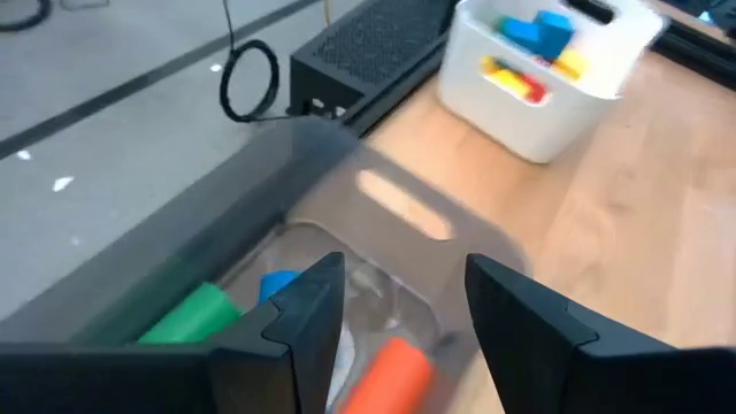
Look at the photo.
Measured from the camera, the orange-red cylinder seen at (392, 368) is 17.7 cm away.
Relative to the end effector, the green cylinder seen at (189, 319) falls on the left.
Seen from the wrist camera, the green cylinder seen at (189, 319) sits off the gripper axis vertically, at 5.0 cm down.
Counting only the direction the gripper points, the green cylinder seen at (189, 319) is ahead of the jaw tips by 4.6 cm.
Seen from the wrist camera, the orange-red cylinder seen at (392, 368) sits off the gripper axis vertically, at 7.5 cm down.
